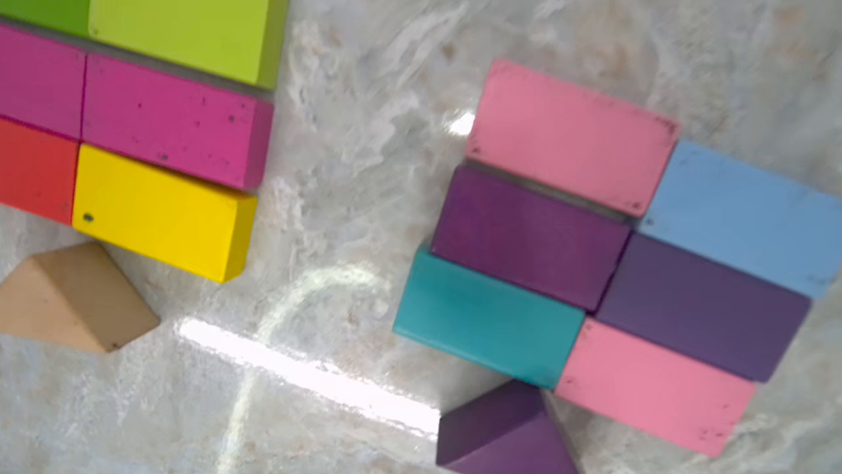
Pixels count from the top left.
Question: What is the longest measurement of the matt pink block at (586,143)?
Answer: about 60 millimetres

Question: Checking: how far is the teal block at (469,315) from my camera right now?
Answer: about 151 millimetres

Question: Looking at the picture, what's the actual width of the teal block at (469,315)?
Answer: about 28 millimetres

Question: how far away is the matt pink block at (586,143) from the camera in this shot
Answer: about 135 millimetres

